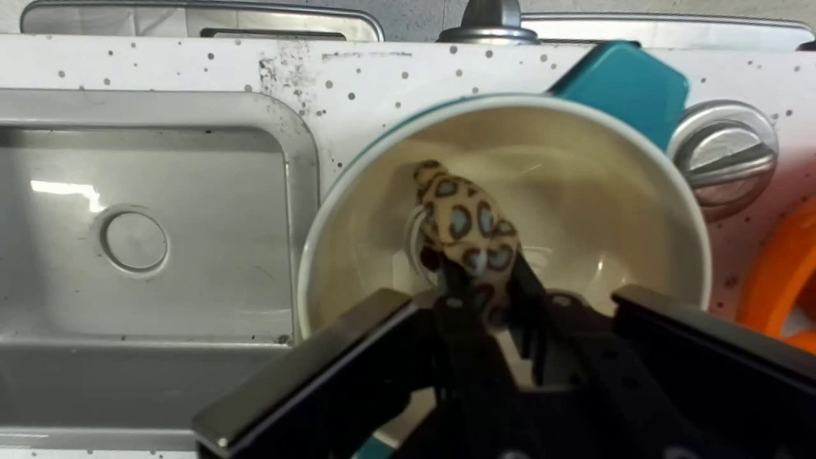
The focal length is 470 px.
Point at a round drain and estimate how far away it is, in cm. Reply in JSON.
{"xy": [134, 240], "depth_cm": 29.1}
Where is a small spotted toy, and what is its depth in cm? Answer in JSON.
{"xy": [466, 228], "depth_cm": 14.8}
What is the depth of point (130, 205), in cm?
28.3
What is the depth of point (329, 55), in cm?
19.3
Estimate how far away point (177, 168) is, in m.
0.275
